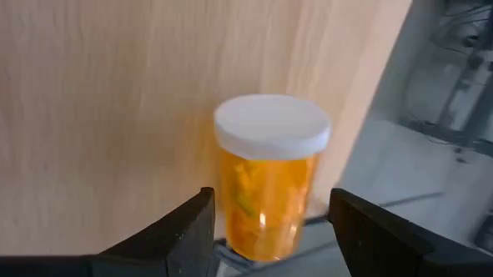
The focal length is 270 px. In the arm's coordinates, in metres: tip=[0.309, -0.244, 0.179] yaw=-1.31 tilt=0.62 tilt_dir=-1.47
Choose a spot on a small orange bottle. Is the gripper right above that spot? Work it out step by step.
Small orange bottle: at (272, 126)
Going straight down, the gripper lands at: (277, 197)
Offset right in the image ≈ 0.002 m
Offset up in the image ≈ 0.027 m
Image right, in the arm's axes = (cos(yaw), sin(yaw)) = (cos(-1.31), sin(-1.31)) = (0.258, -0.966)
Image up, in the arm's axes = (-sin(yaw), cos(yaw)) = (0.966, 0.258)
Move = offset right × image right + offset up × image up = 0.002 × (0.258, -0.966) + 0.027 × (0.966, 0.258) = (0.027, 0.005) m
Goal = tip + move = (0.309, -0.244) + (0.027, 0.005) = (0.336, -0.239) m
Length of the move = √(0.027² + 0.005²) = 0.027 m
Lined up (within 0.02 m)? 0.027 ≥ 0.02, so no
